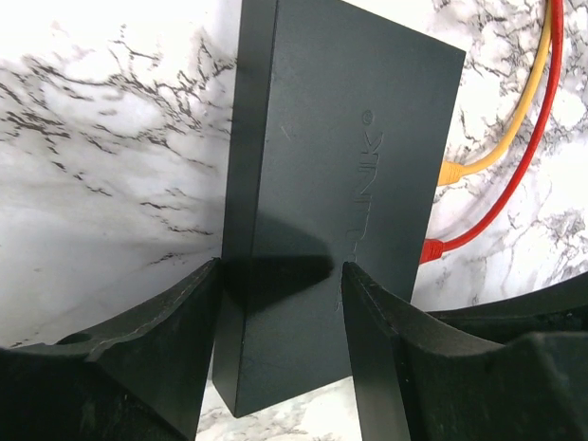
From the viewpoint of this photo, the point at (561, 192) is 33 centimeters away.
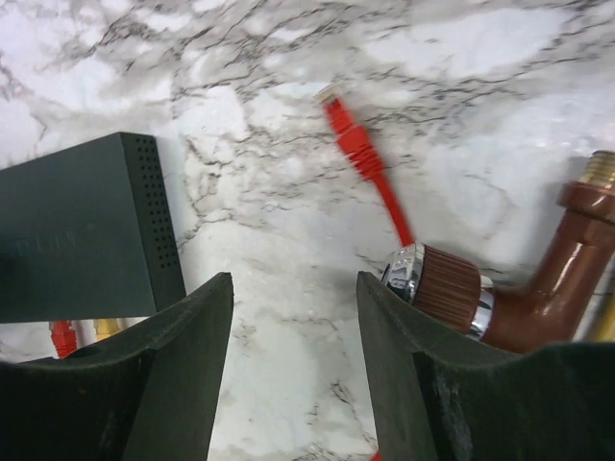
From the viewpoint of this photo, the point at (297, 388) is 20 centimeters away.
